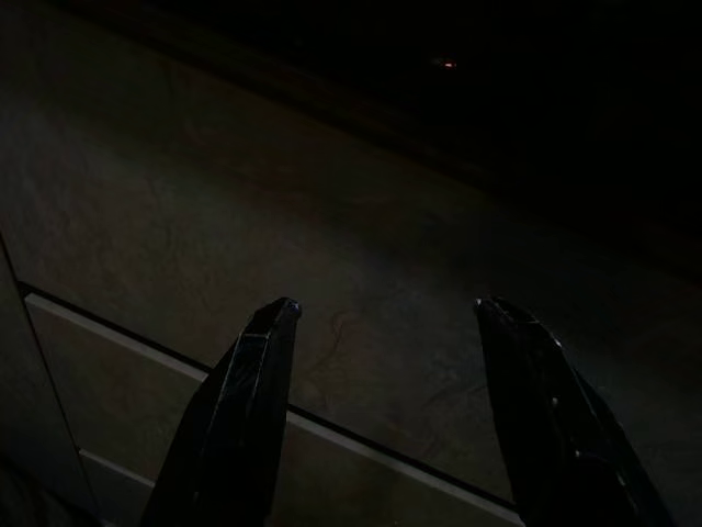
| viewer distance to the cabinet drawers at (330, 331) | 0.21 m. |
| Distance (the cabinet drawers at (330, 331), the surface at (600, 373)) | 0.11 m. |
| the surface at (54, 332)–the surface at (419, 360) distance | 0.25 m. |
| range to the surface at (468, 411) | 0.21 m. |
